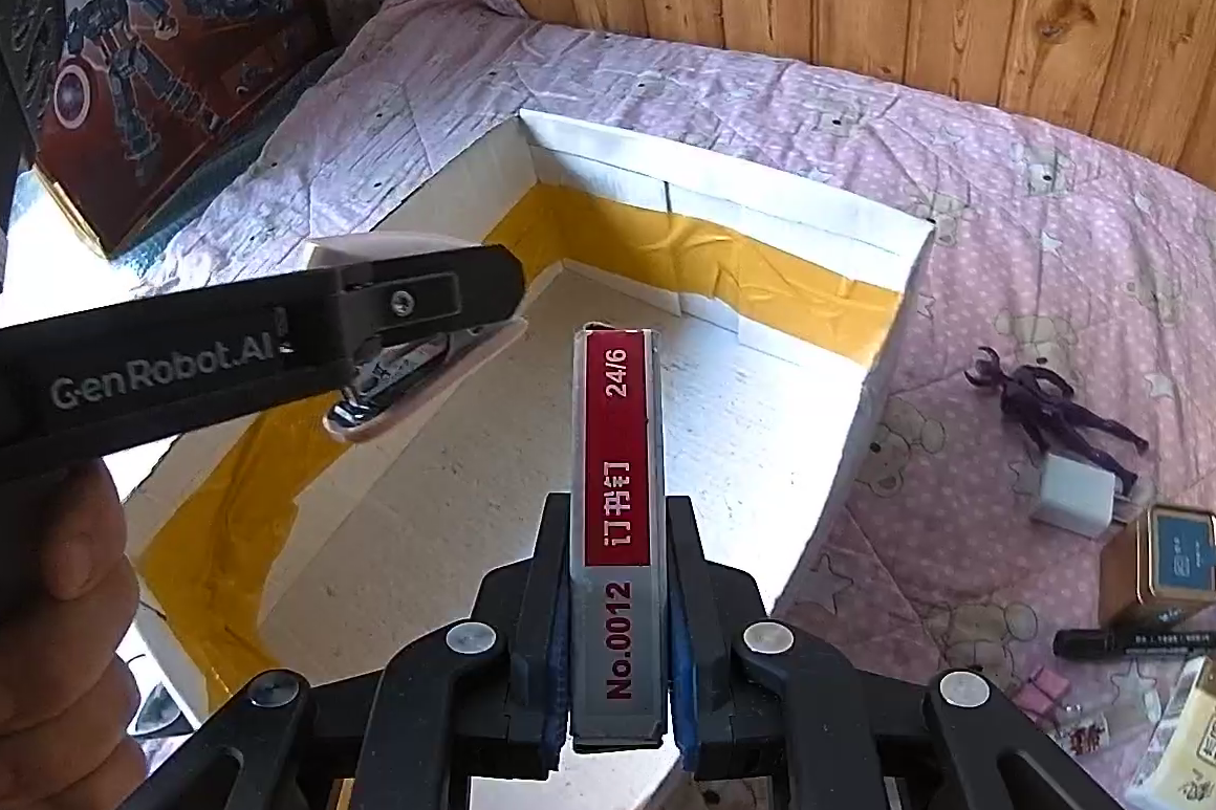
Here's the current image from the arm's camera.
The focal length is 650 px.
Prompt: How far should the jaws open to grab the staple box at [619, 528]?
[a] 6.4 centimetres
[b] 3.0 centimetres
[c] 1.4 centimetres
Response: c

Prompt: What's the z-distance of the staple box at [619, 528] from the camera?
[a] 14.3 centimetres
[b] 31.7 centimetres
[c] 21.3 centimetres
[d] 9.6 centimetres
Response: d

